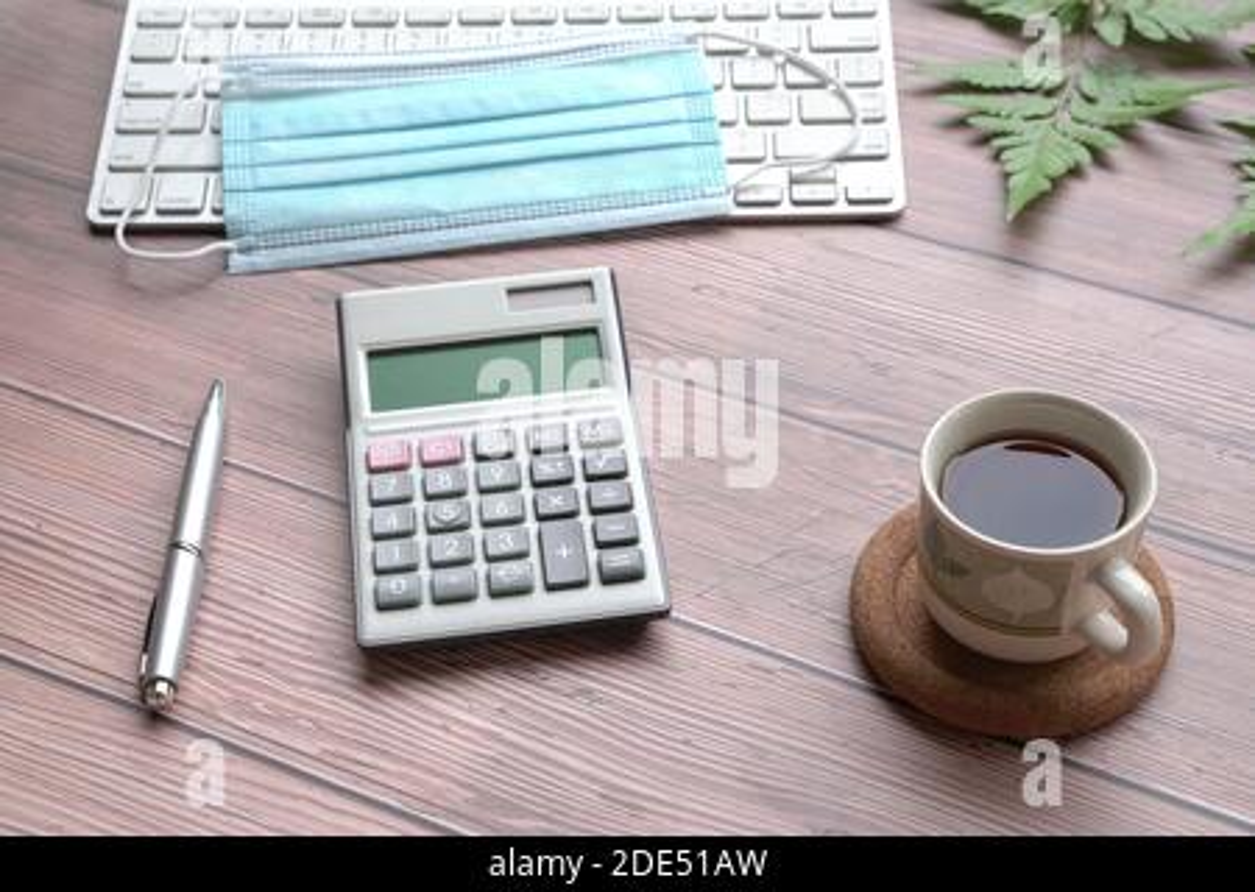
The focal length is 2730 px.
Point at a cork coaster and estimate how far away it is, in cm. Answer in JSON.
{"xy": [974, 673], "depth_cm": 77.4}
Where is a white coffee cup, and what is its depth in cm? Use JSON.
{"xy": [1030, 575], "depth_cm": 73.6}
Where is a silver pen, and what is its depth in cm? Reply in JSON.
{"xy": [185, 558], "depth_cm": 79.6}
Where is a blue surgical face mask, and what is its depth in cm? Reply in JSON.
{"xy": [458, 146], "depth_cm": 91.0}
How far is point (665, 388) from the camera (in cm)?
84.6
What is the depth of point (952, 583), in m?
0.76
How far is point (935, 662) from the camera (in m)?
0.78
